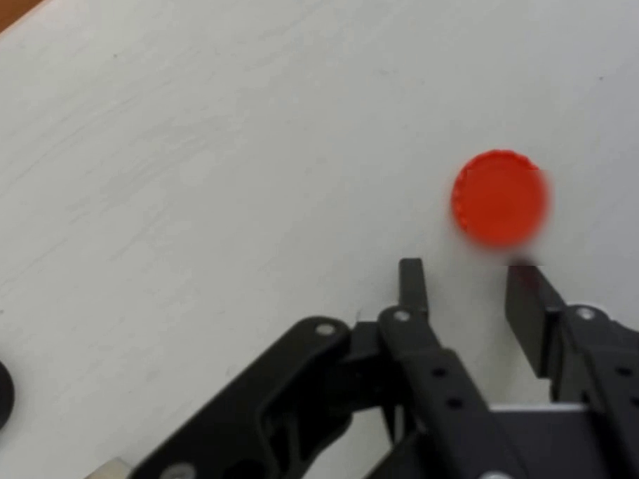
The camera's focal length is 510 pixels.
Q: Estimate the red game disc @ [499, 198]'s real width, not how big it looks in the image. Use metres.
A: Width-wise, the red game disc @ [499, 198] comes in at 0.032 m.
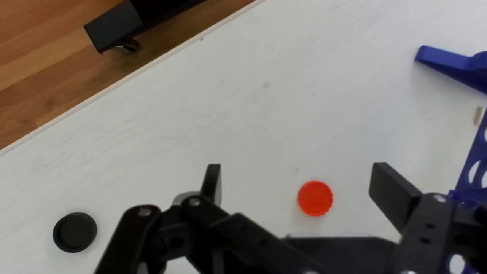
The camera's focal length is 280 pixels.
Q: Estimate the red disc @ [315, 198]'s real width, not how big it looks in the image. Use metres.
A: Width-wise, the red disc @ [315, 198] comes in at 0.034 m.
